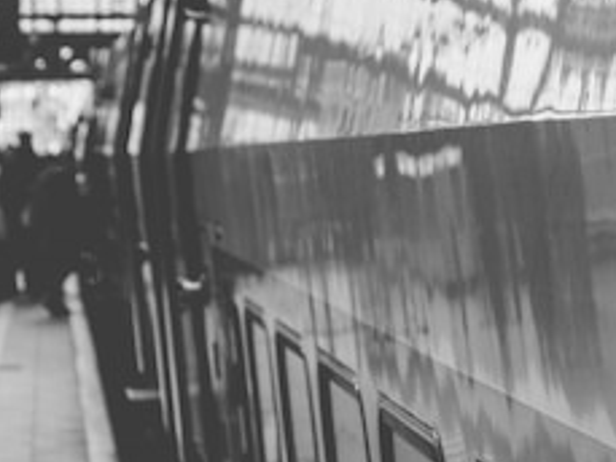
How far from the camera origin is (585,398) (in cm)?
334

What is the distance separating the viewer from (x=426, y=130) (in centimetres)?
460

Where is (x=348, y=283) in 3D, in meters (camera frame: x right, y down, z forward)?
(0.08, 0.11, 5.83)

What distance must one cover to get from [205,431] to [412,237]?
676 cm

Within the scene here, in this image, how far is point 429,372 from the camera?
15.3 feet

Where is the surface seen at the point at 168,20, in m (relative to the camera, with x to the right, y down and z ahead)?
(-0.68, -1.02, 14.04)

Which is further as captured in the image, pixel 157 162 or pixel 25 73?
pixel 25 73

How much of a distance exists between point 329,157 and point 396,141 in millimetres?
1027

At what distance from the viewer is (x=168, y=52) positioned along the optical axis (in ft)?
43.7

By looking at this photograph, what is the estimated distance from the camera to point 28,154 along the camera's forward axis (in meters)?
43.0

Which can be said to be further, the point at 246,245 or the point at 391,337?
the point at 246,245

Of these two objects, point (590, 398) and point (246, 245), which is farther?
point (246, 245)

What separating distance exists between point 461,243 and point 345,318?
5.41 feet

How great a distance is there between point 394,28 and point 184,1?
7.42 metres

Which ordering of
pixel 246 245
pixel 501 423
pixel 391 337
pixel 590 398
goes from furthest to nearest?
pixel 246 245
pixel 391 337
pixel 501 423
pixel 590 398

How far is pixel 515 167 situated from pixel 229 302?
5945 millimetres

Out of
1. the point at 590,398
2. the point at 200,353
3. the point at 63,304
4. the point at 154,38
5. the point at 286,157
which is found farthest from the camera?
the point at 63,304

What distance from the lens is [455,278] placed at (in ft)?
14.2

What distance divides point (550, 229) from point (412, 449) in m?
1.68

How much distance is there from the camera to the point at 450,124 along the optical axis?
4347 mm

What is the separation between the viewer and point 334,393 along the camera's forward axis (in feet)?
21.2

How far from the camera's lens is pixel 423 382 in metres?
4.73

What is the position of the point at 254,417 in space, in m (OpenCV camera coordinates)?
(-0.17, 0.59, 9.05)
